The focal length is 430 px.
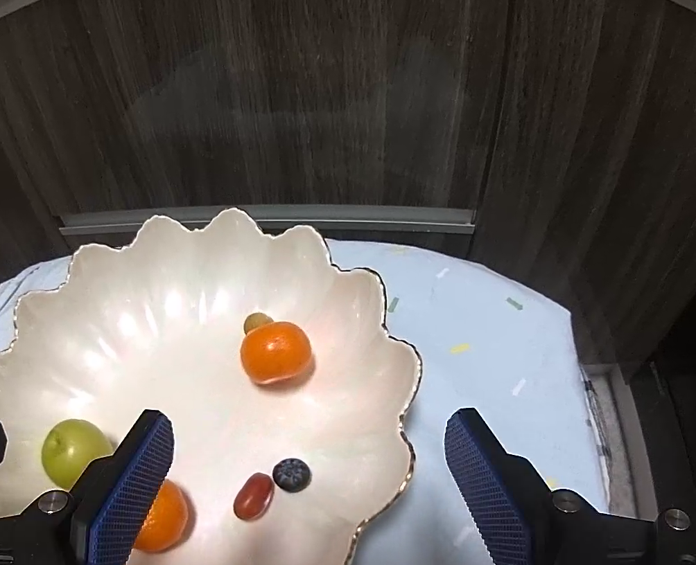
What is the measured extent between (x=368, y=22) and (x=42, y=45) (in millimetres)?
357

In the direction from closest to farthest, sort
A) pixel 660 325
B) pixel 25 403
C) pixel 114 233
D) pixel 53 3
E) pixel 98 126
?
pixel 25 403 → pixel 53 3 → pixel 98 126 → pixel 114 233 → pixel 660 325

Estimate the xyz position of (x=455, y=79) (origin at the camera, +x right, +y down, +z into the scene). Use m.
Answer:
(0.110, -0.202, 0.386)

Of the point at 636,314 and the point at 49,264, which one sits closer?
the point at 49,264

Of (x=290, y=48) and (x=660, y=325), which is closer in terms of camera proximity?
(x=290, y=48)

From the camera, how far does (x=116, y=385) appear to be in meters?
0.278

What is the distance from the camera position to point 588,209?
0.483 m

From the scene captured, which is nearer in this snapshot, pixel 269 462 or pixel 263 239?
pixel 269 462

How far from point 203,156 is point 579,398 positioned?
44.6 centimetres

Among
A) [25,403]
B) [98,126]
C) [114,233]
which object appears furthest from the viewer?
[114,233]

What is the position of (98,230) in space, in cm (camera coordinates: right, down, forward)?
(-34.6, -7.7, 52.3)

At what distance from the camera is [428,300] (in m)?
0.337

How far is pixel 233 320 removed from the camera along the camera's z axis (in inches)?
12.22

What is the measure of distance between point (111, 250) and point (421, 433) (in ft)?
0.867

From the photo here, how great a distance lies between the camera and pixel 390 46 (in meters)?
0.364

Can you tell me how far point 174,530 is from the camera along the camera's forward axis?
0.627 feet

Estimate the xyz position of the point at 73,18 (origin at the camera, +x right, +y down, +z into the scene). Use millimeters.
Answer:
(-279, -285, 317)

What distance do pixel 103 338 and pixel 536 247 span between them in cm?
51.4

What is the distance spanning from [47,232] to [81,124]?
0.221 m

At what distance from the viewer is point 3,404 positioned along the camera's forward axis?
211 millimetres

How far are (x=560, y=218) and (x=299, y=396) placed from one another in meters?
0.410

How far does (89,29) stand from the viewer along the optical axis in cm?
33.0

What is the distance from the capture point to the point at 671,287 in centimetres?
54.9
